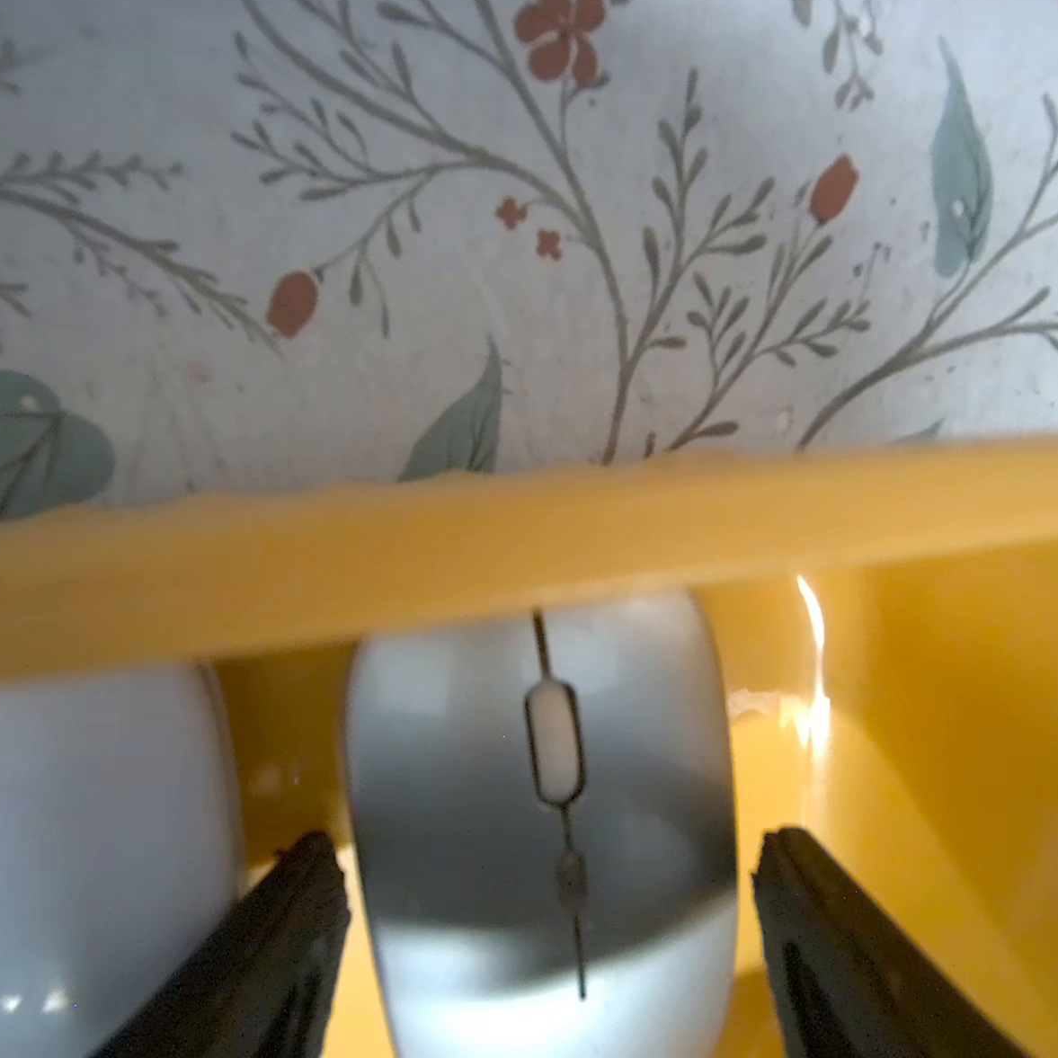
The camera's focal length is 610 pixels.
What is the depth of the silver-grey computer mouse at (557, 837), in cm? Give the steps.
Actual size ≈ 5.0 cm
Opposite edges: (357, 858), (735, 820)
Size in pixels = √((735 - 357)² + (858 - 820)²) = 380 px
Depth = focal length · actual size / size in pixels = 610 · 5.0 / 380 = 8.0 cm
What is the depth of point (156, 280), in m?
0.078
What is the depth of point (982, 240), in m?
0.103
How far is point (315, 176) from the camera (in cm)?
7.9
